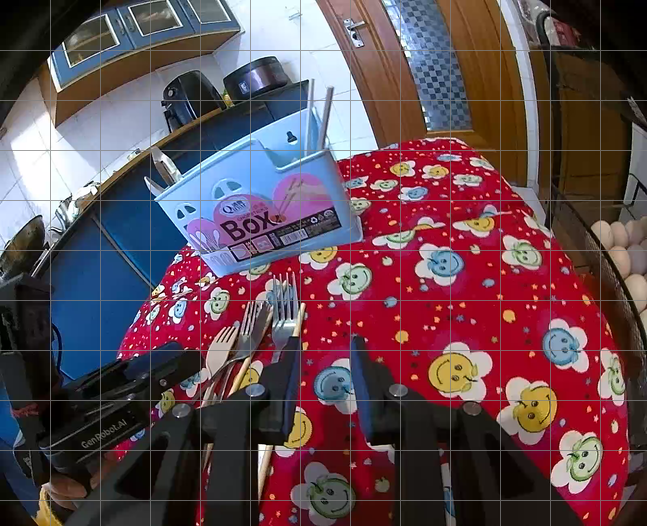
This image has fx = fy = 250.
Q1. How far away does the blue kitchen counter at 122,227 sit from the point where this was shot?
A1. 0.49 m

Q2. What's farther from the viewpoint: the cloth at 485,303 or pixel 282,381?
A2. the cloth at 485,303

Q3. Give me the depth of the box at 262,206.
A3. 0.21 m

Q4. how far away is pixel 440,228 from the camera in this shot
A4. 0.20 m

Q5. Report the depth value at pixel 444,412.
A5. 0.07 m

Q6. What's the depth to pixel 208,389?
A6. 0.18 m

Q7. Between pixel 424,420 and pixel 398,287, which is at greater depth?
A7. pixel 398,287

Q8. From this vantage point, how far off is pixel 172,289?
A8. 0.36 m

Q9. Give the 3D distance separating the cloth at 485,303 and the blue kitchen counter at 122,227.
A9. 0.76 m

